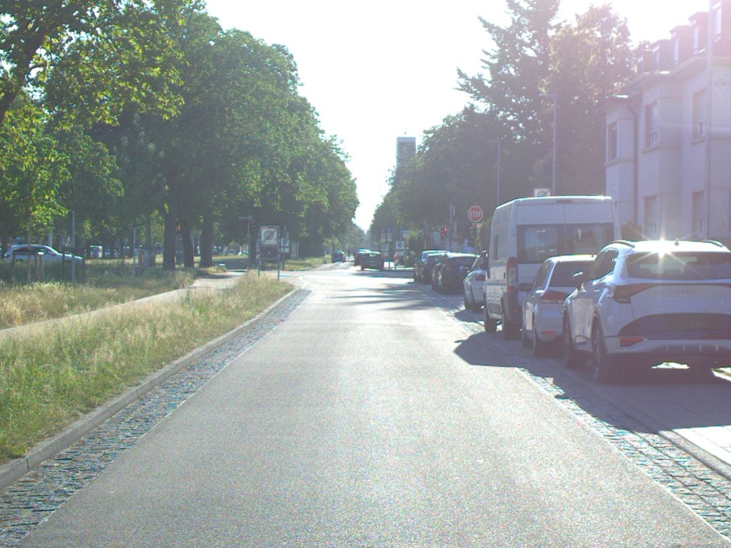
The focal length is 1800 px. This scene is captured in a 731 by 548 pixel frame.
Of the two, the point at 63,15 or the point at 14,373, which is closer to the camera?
the point at 14,373

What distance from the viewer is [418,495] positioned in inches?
438

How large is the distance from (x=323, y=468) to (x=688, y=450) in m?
3.36

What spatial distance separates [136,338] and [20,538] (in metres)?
13.5

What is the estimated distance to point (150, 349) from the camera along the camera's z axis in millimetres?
22018

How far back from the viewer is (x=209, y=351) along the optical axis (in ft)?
83.3

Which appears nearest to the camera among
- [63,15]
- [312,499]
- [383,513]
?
[383,513]

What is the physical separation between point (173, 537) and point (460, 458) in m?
3.97

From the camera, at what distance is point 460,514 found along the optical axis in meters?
10.4

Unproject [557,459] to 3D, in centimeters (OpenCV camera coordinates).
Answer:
(142, 136, 1326)

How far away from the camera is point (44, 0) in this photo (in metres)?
30.6

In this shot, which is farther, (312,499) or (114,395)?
(114,395)

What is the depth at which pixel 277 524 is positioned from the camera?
394 inches

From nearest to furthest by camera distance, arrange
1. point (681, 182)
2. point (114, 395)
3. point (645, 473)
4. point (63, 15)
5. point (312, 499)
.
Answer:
point (312, 499)
point (645, 473)
point (114, 395)
point (63, 15)
point (681, 182)

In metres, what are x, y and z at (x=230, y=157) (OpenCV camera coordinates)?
(-5.33, -4.56, 70.94)

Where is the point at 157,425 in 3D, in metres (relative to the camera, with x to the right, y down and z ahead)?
(-1.82, 1.31, 15.72)

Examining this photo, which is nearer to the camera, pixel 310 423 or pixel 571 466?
pixel 571 466

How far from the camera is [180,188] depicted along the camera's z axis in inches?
2551

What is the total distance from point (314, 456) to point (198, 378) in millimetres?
8339

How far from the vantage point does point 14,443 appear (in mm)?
12856

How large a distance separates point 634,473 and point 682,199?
45.1 metres

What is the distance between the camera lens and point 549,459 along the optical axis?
13354 mm

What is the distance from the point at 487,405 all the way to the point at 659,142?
143ft
